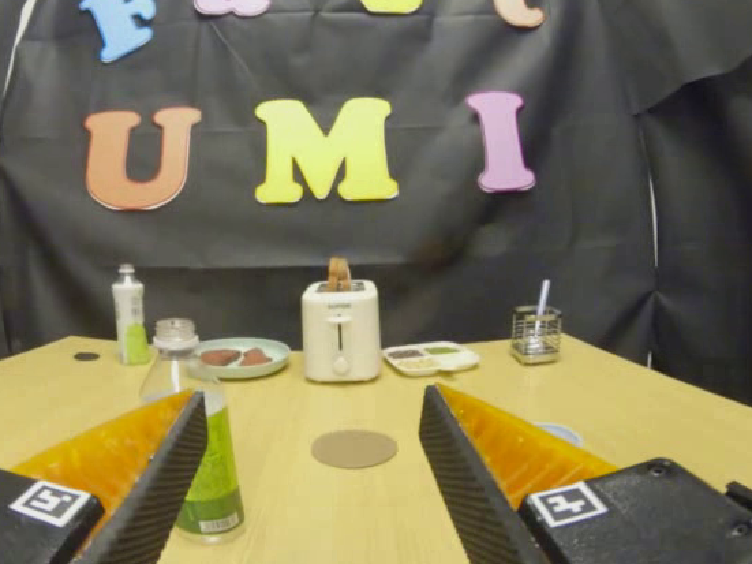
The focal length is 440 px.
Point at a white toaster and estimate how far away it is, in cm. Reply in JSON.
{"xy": [341, 331], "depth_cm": 64.2}
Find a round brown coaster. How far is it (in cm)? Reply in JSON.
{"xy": [354, 448], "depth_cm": 41.4}
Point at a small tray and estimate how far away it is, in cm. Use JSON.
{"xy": [431, 358], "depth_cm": 69.7}
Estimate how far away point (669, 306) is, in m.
0.856
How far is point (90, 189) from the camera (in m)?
0.977
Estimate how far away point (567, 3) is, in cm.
103.6
